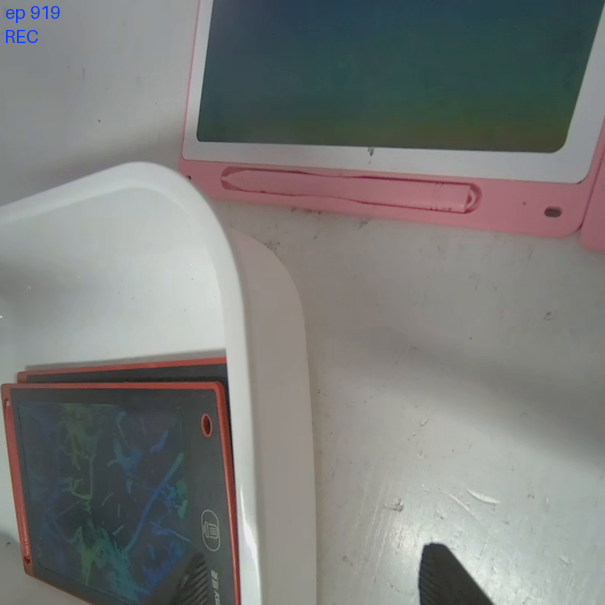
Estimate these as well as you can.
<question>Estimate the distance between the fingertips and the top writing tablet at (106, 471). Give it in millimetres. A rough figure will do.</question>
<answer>170mm</answer>
